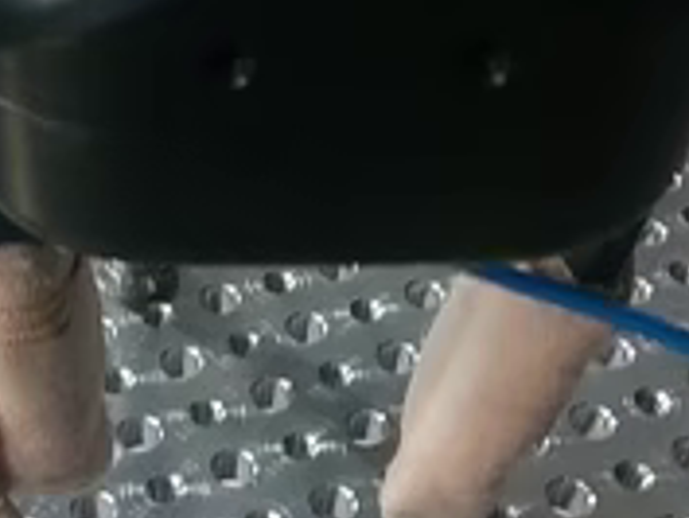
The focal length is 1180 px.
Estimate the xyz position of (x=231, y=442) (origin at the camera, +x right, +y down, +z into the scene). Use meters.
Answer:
(-0.021, 0.035, 0.224)

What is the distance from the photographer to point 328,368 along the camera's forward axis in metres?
0.241

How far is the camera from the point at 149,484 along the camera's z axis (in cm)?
21.5

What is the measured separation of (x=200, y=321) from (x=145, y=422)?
0.029 meters

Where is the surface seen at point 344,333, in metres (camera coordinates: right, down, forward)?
(0.000, 0.015, 0.249)

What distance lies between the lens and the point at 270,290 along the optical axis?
25.5 centimetres

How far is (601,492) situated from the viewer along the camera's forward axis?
22.6cm

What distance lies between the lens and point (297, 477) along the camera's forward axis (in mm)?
220

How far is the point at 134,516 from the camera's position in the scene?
209 mm

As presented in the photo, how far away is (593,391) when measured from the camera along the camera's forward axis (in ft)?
0.803

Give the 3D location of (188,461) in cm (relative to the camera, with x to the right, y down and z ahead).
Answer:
(-2.9, 3.8, 22.0)

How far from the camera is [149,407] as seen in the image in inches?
8.97

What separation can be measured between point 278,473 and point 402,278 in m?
0.060

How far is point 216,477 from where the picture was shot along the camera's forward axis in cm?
21.8
